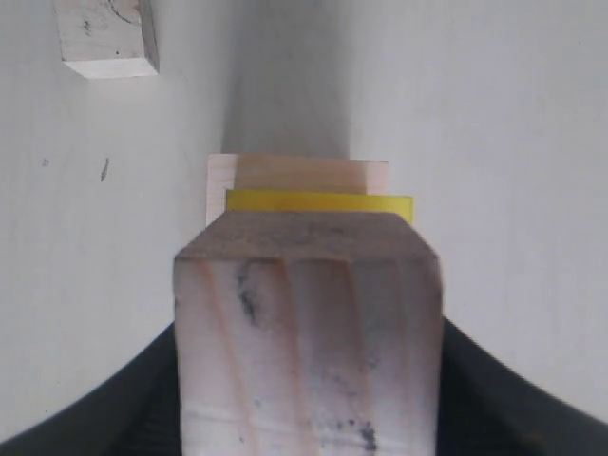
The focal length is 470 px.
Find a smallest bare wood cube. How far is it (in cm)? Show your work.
Location: (309, 311)
Edge pixels: (176, 333), (441, 333)
Apparent size = 441 - 176 = 265 px
Actual size ≈ 4.5 cm
Depth = focal length * actual size / apparent size = 470 * 4.5 / 265 = 8.0 cm
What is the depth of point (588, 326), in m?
0.324
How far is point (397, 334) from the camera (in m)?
0.077
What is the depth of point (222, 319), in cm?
7.8
